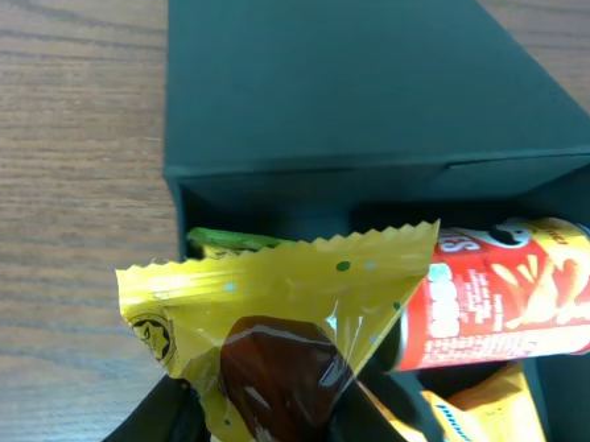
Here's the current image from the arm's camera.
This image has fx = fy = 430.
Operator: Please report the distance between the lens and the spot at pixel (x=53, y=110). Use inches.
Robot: Roughly 9.8 inches.
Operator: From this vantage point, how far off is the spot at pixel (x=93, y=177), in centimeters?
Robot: About 24.4 centimeters from the camera.
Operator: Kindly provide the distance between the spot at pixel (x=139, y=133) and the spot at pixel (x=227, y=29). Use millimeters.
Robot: Just about 81 millimeters.
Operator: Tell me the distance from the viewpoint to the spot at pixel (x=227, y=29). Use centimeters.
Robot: 23.4 centimeters from the camera.
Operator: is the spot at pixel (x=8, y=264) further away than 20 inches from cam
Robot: No
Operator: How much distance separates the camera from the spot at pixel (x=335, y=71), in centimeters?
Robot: 21.9 centimeters, roughly.
